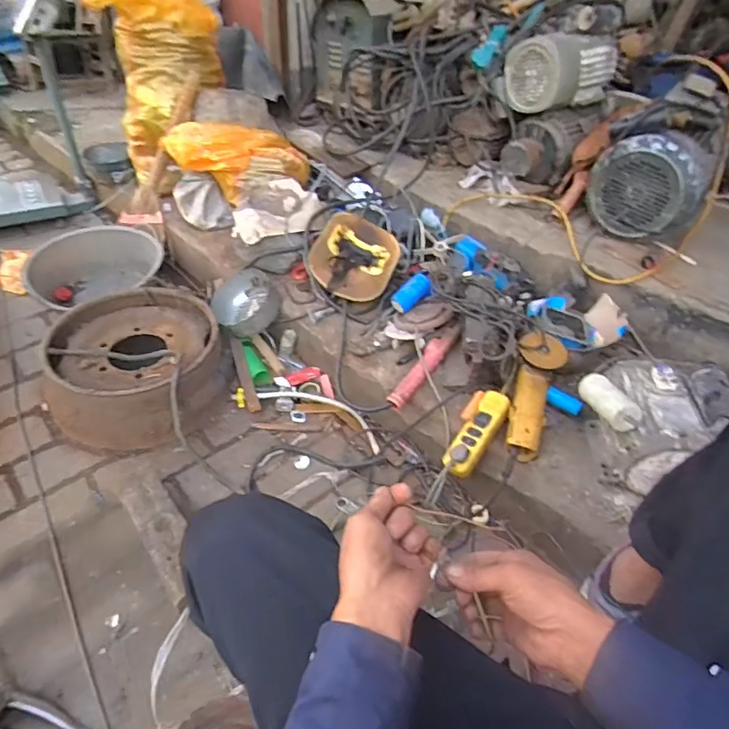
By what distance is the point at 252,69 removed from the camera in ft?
5.78

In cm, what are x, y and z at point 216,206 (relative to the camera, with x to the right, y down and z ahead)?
(-48.3, -51.6, 163.4)

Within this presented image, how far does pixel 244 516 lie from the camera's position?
0.49 m

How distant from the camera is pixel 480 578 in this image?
0.46 meters

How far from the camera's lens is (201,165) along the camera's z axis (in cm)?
154.8

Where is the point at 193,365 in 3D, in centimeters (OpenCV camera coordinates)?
(-40.4, 0.2, 118.5)

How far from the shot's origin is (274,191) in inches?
59.27

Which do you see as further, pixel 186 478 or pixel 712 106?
pixel 712 106

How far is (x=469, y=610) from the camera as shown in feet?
1.58

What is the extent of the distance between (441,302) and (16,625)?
1.07 m

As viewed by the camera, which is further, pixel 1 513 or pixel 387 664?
pixel 1 513

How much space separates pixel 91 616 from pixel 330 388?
0.70 metres

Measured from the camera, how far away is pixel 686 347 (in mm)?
1175

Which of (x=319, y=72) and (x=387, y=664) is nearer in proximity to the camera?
(x=387, y=664)

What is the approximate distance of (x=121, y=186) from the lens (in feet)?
5.93

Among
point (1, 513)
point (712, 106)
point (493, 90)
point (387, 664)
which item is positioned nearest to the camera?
point (387, 664)

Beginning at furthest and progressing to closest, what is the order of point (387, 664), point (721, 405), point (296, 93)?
1. point (296, 93)
2. point (721, 405)
3. point (387, 664)

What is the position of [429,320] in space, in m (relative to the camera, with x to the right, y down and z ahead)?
(0.159, -0.107, 1.229)

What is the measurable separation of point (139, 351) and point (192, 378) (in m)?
0.23

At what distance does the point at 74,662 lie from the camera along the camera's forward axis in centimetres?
84.5

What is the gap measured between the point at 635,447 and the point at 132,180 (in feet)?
5.98

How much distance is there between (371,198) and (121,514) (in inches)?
43.59

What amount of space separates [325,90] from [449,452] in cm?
156.0
